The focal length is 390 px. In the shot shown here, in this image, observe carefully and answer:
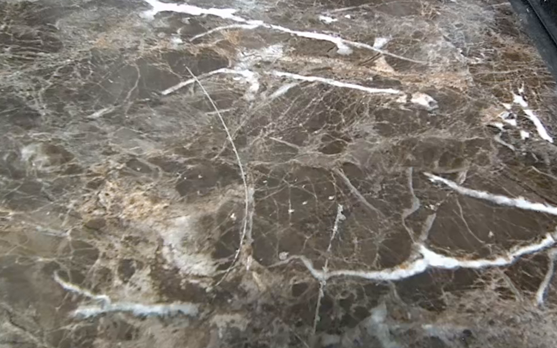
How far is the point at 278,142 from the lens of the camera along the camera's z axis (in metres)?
0.21

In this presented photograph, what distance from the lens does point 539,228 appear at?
19.2 centimetres

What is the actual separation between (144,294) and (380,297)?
10.0 cm

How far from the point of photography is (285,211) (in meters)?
0.19

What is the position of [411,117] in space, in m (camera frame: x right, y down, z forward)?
(0.081, -0.032, 0.229)

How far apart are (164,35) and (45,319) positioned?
0.553 ft

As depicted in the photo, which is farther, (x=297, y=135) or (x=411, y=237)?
(x=297, y=135)

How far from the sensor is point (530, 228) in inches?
7.56

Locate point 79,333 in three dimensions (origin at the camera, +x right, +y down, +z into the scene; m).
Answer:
(-0.075, 0.057, 0.154)

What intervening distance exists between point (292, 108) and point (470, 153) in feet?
0.35

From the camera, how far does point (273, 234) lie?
18.2cm

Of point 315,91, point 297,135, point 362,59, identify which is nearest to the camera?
point 297,135

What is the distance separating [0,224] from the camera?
0.18m

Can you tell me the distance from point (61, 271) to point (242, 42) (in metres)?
0.16

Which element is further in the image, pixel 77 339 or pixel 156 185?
pixel 156 185

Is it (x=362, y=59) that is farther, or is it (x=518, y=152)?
(x=362, y=59)

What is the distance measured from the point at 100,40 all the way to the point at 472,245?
0.24m

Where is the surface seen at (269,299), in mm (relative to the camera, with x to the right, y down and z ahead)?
(-3, 49, 165)

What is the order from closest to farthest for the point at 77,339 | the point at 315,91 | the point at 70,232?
the point at 77,339
the point at 70,232
the point at 315,91

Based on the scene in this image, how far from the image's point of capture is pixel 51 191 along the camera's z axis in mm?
187

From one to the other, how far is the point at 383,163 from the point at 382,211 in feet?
0.10

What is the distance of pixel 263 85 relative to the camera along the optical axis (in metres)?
0.24

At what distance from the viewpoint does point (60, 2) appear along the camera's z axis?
0.870ft
